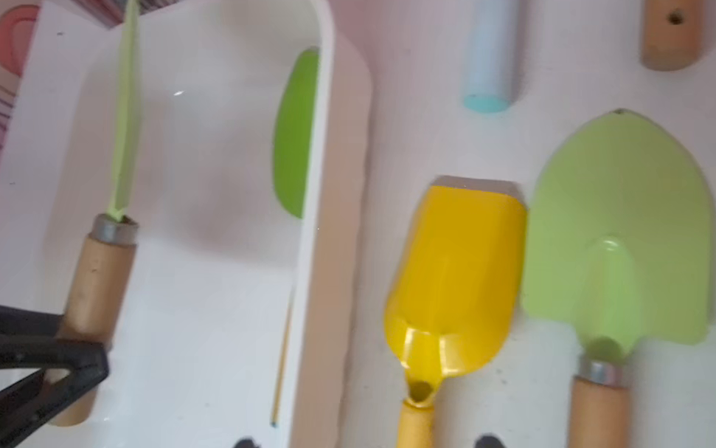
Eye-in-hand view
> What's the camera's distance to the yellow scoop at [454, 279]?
Approx. 0.245 m.
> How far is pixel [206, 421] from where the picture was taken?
Approx. 0.338 m.
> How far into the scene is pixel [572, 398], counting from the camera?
Approx. 0.212 m.
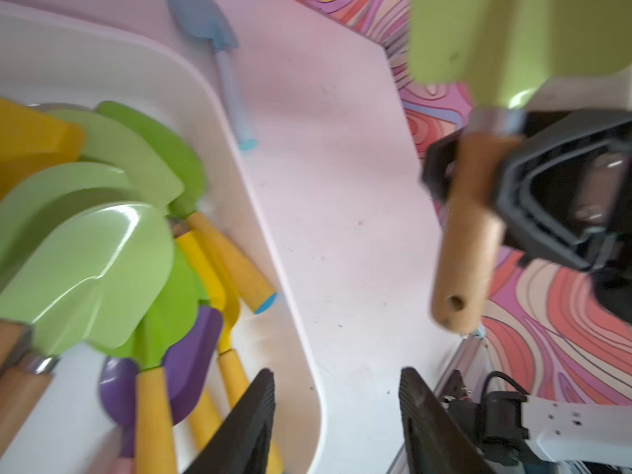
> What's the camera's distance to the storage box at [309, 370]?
Approx. 0.243 m.
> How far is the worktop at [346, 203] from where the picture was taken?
Approx. 0.427 m.
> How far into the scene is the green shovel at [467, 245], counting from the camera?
Approx. 0.109 m.
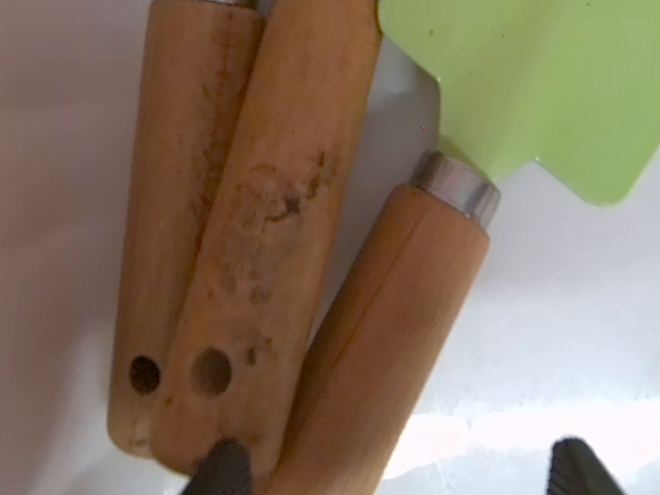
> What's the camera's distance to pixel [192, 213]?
Approx. 0.128 m.
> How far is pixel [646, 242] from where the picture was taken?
Approx. 0.148 m.
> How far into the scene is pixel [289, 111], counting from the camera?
Approx. 0.115 m.
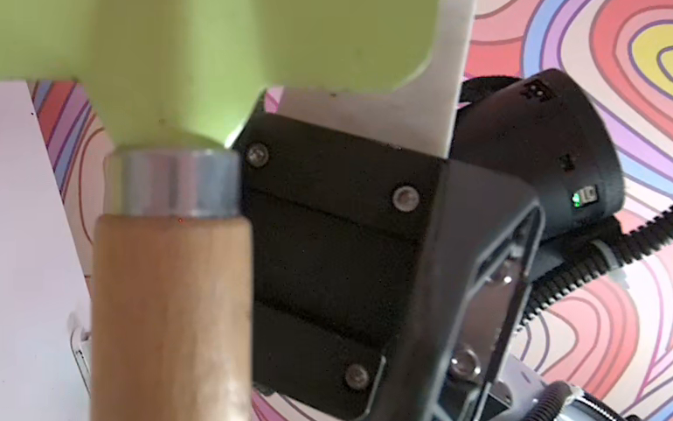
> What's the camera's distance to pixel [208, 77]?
Approx. 0.078 m.
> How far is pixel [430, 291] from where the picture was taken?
Approx. 0.151 m.
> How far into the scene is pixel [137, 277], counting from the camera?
Approx. 0.073 m.
